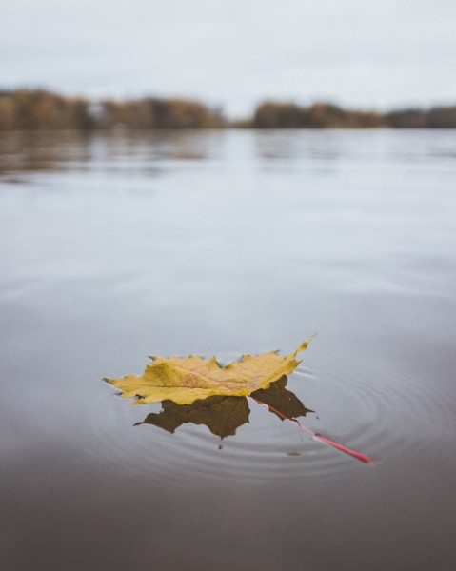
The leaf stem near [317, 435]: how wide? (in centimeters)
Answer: 0.3 cm.
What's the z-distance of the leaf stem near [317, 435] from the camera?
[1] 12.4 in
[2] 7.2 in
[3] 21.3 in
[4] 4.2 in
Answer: [3] 21.3 in
